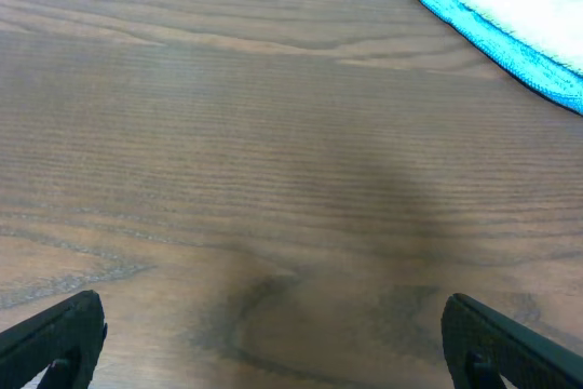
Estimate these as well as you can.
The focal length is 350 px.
> What is the fingertip distance to the cloth at pixel (566, 65), in mm? Answer in a sentence.
That's about 342 millimeters.
